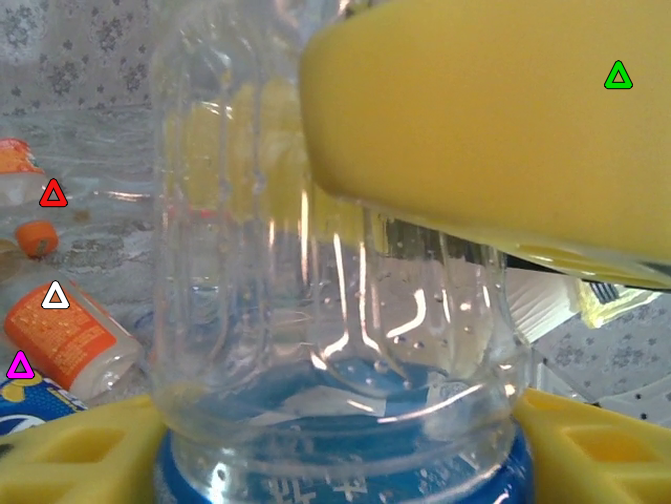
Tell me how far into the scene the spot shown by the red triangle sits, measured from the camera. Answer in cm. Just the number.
40.1
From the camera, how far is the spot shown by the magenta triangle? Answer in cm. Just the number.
30.9
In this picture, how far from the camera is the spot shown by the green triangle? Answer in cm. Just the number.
3.4
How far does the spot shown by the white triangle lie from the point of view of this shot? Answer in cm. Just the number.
30.9
